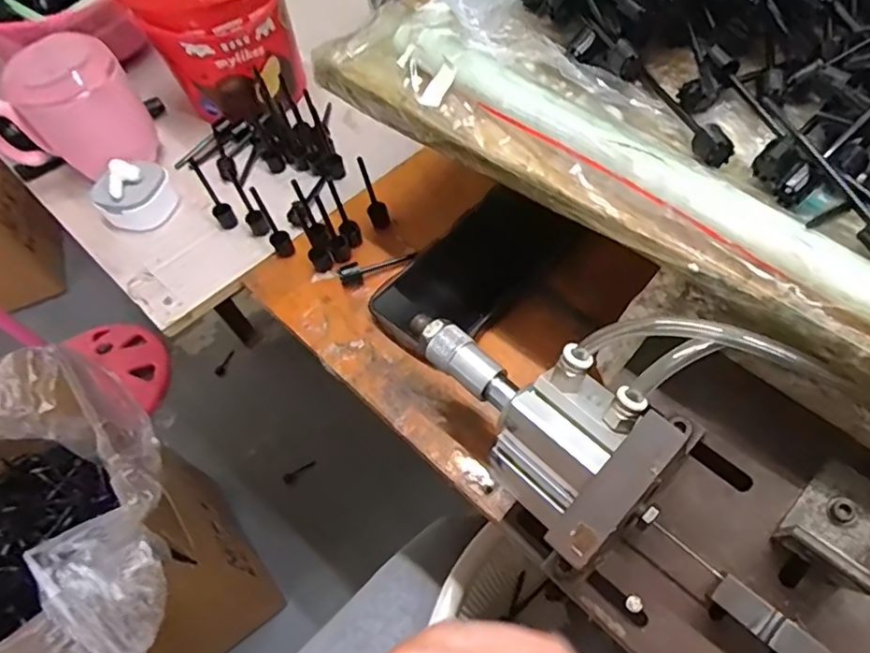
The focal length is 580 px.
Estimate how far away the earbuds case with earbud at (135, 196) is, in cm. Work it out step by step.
Edge pixels: (90, 196), (179, 196)
Actual size ≈ 7.2 cm
Size in pixels = 179 − 90 = 89 px
Depth = focal length × actual size / size in pixels = 580 × 7.2 / 89 = 46.9 cm
